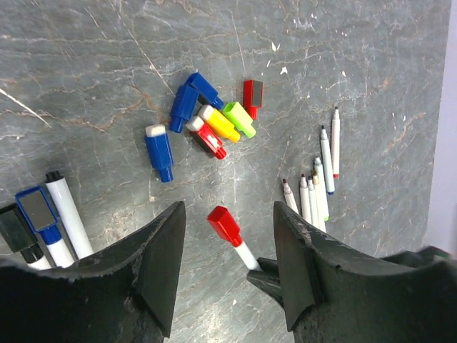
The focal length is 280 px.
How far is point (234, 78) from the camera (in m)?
0.240
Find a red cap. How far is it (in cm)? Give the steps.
Location: (219, 218)
Edge pixels: (218, 233), (234, 221)
Span in pixels = √((234 - 218)² + (233 - 221)²) = 20 px
True span ≈ 1.4 cm
Distance = focal length × true span / span in pixels = 280 × 1.4 / 20 = 19.6 cm
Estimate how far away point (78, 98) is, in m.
0.168
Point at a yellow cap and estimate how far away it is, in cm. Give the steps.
Location: (224, 128)
Edge pixels: (213, 130), (225, 117)
Span in pixels = √((225 - 213)² + (130 - 117)²) = 18 px
True span ≈ 1.4 cm
Distance = focal length × true span / span in pixels = 280 × 1.4 / 18 = 21.8 cm
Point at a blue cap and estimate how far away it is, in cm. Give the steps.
Location: (186, 98)
Edge pixels: (174, 130), (190, 86)
Span in pixels = √((190 - 174)² + (130 - 86)²) = 47 px
True span ≈ 3.4 cm
Distance = focal length × true span / span in pixels = 280 × 3.4 / 47 = 20.3 cm
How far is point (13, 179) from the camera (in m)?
0.153
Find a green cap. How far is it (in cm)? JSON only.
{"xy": [233, 111], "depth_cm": 22.7}
